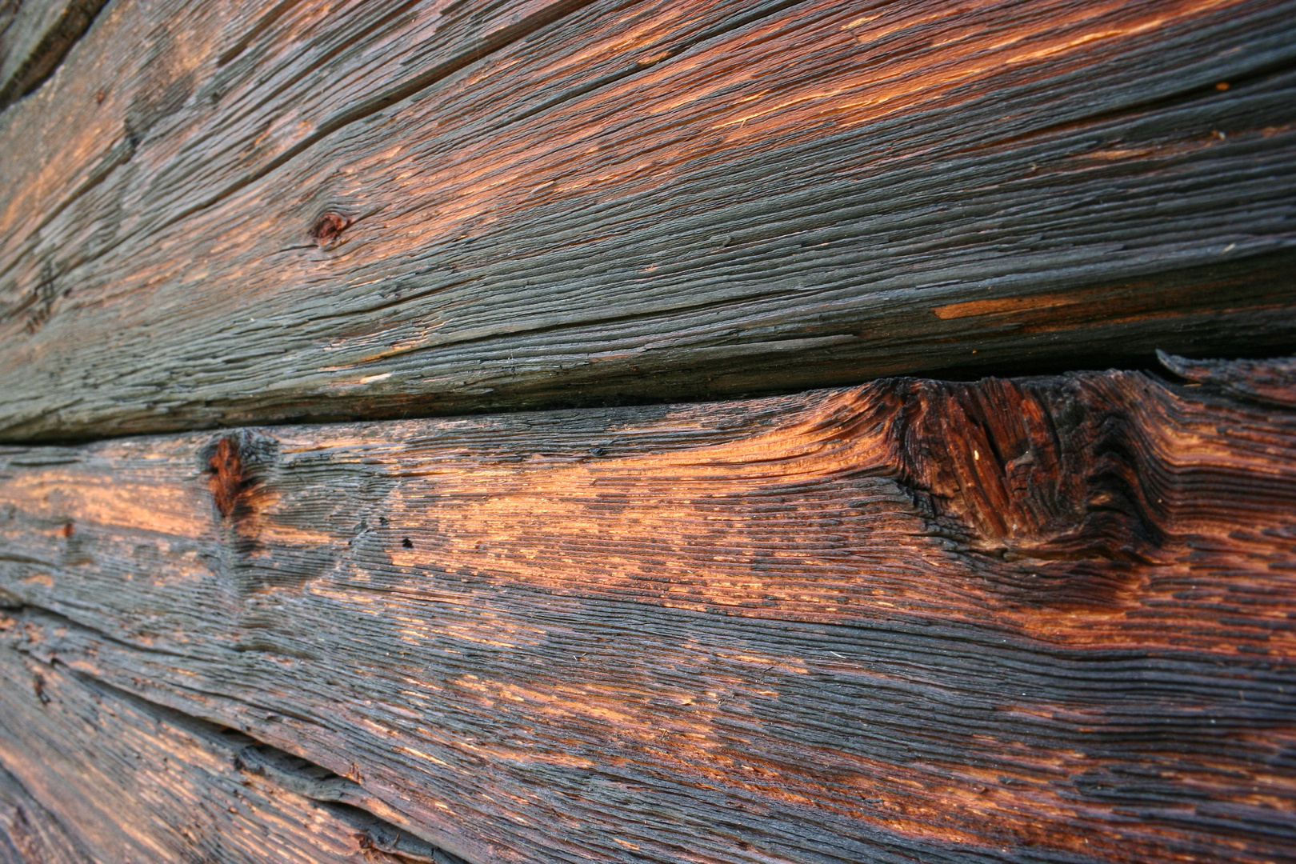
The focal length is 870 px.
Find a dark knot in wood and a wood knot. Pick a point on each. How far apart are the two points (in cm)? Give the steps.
Dark knot in wood: at (226, 476), depth ≈ 40.9 cm
Wood knot: at (238, 470), depth ≈ 40.7 cm
Offset across the image ≈ 0.7 cm
Depth offset = 40.9 − 40.7 = 0.2 cm
Total distance = √(offset across the image² + depth offset²) = √(0.7² + 0.2²) = 0.7 cm
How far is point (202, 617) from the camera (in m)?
0.428
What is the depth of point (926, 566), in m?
0.249
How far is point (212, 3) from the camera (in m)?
0.432
